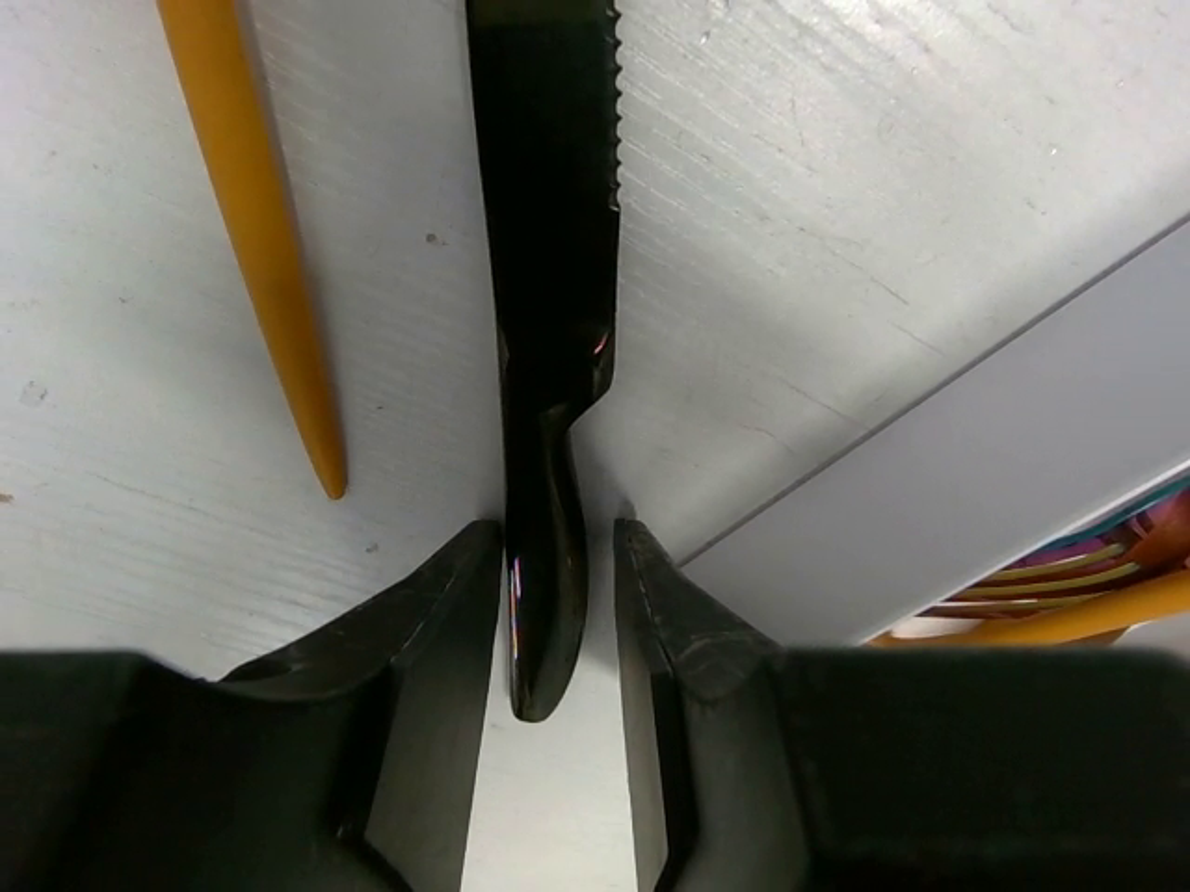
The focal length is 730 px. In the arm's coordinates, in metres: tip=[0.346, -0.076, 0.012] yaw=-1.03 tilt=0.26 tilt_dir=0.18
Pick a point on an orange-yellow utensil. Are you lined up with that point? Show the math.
Orange-yellow utensil: at (212, 65)
Spot straight below the gripper: (554, 535)
Gap right in the picture ≈ -0.041 m
Gap up in the picture ≈ 0.087 m
Picture right, in the arm's axes = (cos(yaw), sin(yaw)) = (cos(-1.03), sin(-1.03)) = (0.515, -0.857)
Picture up, in the arm's axes = (-sin(yaw), cos(yaw)) = (0.857, 0.515)
Move = gap right · picture right + gap up · picture up = -0.041 · (0.515, -0.857) + 0.087 · (0.857, 0.515) = (0.053, 0.080) m
Target = tip + move = (0.346, -0.076) + (0.053, 0.080) = (0.399, 0.004) m
Distance to move = √(0.053² + 0.080²) = 0.096 m
Lined up (within 0.02 m)? 0.096 ≥ 0.02, so no
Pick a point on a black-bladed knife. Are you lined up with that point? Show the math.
Black-bladed knife: at (543, 54)
Spot straight below the gripper: (554, 535)
Gap right in the picture ≈ 0.001 m
Gap up in the picture ≈ 0.088 m
Picture right, in the arm's axes = (cos(yaw), sin(yaw)) = (cos(-1.03), sin(-1.03)) = (0.515, -0.857)
Picture up, in the arm's axes = (-sin(yaw), cos(yaw)) = (0.857, 0.515)
Move = gap right · picture right + gap up · picture up = 0.001 · (0.515, -0.857) + 0.088 · (0.857, 0.515) = (0.076, 0.044) m
Target = tip + move = (0.346, -0.076) + (0.076, 0.044) = (0.422, -0.032) m
Distance to move = √(0.076² + 0.044²) = 0.088 m
Lined up (within 0.02 m)? 0.088 ≥ 0.02, so no
